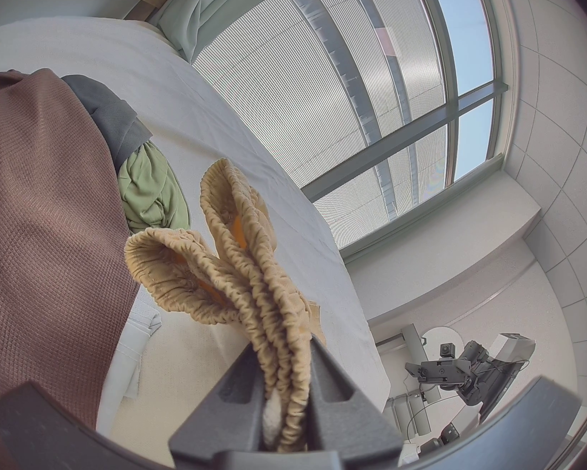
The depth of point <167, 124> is 0.280 metres.
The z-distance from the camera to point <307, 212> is 1.138 metres.
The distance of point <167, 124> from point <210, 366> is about 0.410 metres.
